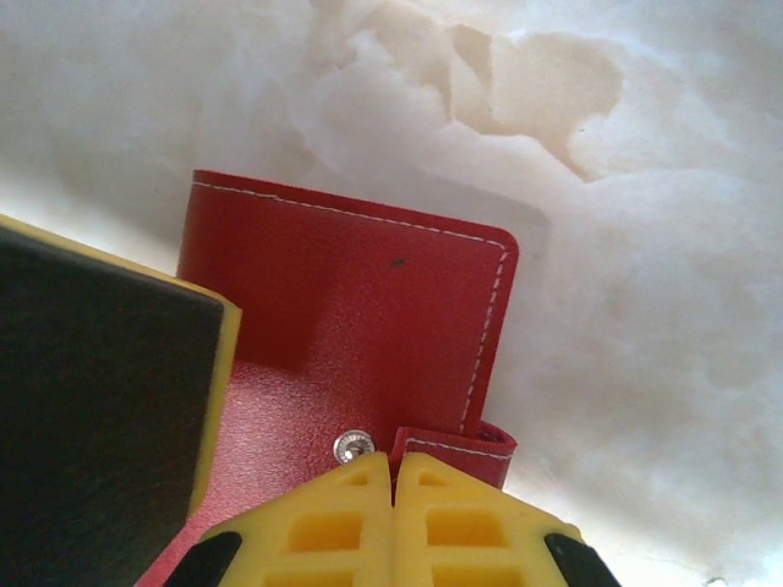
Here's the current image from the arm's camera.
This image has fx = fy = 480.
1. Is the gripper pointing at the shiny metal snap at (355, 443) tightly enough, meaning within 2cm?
yes
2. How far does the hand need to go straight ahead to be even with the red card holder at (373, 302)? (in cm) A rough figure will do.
about 2cm
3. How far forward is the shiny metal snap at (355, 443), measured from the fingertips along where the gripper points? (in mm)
about 12mm
